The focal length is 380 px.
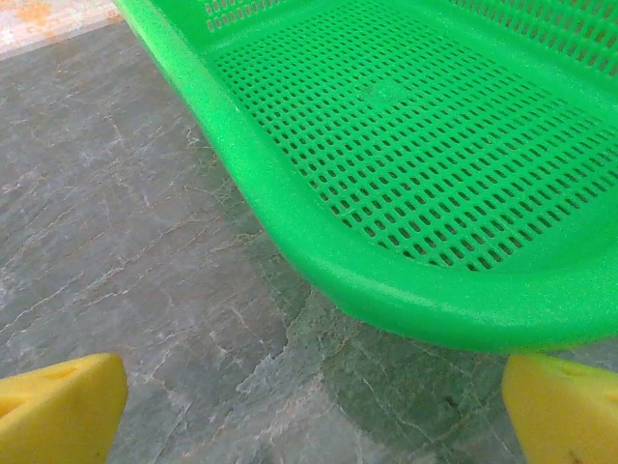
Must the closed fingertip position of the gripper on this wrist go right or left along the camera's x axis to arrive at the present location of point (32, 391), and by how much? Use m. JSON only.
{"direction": "left", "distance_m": 0.054}

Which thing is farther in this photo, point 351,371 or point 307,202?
point 351,371

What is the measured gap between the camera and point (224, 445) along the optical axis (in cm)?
14.9

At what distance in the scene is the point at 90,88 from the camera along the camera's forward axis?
0.326 m

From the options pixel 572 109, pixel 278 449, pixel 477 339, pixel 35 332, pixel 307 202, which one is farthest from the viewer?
pixel 572 109

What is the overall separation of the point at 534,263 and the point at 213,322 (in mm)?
154

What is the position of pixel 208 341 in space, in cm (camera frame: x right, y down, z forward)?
(-4.9, 5.3, 17.6)

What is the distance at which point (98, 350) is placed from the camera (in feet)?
0.592

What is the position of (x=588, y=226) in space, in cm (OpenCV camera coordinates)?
(13.5, -0.1, 18.3)

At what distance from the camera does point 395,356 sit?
16.1 cm

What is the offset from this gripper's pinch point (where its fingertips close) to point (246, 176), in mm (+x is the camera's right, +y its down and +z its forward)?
(-21, -51, 23)

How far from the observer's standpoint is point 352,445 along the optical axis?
0.143 meters

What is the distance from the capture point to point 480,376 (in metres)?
0.152

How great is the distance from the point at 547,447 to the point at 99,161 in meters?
0.288

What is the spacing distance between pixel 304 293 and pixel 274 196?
85 mm

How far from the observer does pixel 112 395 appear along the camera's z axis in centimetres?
8.8

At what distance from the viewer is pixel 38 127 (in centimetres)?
30.2

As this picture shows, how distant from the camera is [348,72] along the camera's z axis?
28.2cm

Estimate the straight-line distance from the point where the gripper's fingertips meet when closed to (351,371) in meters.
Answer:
0.073

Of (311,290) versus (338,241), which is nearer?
(338,241)

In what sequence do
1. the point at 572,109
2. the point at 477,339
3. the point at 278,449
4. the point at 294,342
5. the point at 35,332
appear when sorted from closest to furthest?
1. the point at 477,339
2. the point at 278,449
3. the point at 294,342
4. the point at 35,332
5. the point at 572,109

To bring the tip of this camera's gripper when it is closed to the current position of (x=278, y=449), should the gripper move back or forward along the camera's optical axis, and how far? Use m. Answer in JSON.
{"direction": "forward", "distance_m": 0.053}

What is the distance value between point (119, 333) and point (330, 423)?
11.1cm

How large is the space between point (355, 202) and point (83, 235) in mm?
164

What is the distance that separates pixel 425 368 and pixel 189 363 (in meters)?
0.104

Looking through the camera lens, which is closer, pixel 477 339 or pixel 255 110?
pixel 477 339

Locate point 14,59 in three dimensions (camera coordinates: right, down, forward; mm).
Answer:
(-302, -171, 379)
